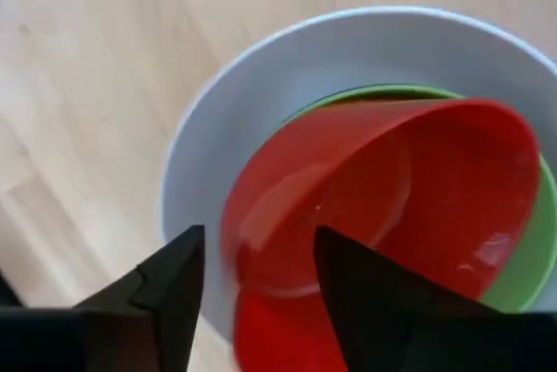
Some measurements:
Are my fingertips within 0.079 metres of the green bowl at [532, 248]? No.
